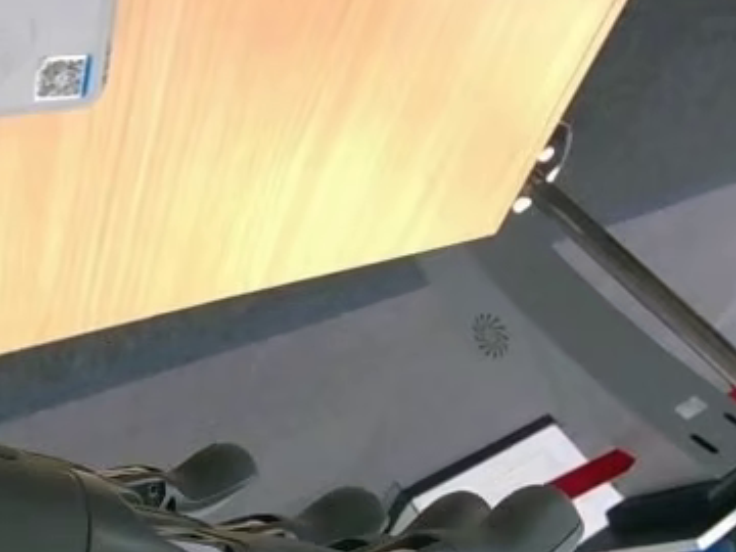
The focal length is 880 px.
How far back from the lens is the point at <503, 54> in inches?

Close to 25 inches.

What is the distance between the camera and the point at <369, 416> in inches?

Approximately 112 inches.

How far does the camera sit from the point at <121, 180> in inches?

I'd say 19 inches.

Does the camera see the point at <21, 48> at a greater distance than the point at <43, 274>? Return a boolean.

false

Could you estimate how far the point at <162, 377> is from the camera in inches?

Around 79 inches.

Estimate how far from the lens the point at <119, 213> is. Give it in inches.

Maybe 20 inches.

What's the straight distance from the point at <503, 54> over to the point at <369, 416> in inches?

About 90 inches apart.

